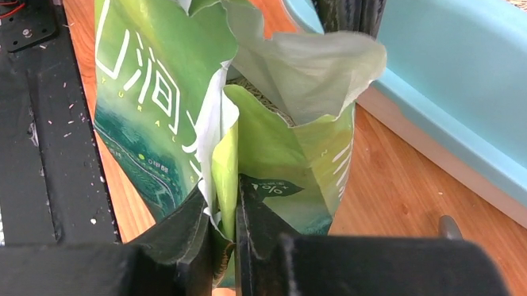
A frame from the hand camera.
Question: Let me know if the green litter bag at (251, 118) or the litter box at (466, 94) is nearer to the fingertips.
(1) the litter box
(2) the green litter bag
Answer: 2

